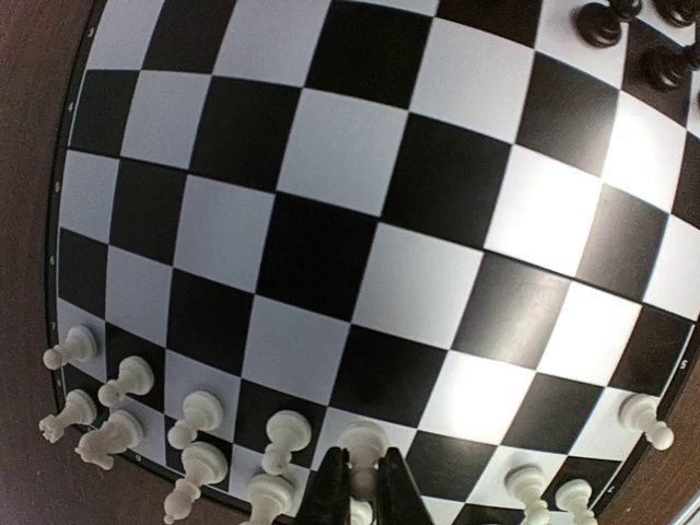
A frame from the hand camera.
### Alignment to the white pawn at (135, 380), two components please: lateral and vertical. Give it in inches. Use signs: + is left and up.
(3.4, 0.1)

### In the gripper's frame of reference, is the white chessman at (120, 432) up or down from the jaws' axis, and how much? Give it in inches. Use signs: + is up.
-1.0

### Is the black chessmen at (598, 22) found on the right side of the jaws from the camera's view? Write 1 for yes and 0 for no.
1

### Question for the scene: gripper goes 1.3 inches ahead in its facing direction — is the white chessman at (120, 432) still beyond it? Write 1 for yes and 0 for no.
0

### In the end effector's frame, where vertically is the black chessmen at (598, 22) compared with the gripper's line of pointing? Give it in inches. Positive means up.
4.9

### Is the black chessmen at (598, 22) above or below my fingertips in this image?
above

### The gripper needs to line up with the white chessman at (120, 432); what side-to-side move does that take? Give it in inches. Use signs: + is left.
4.0

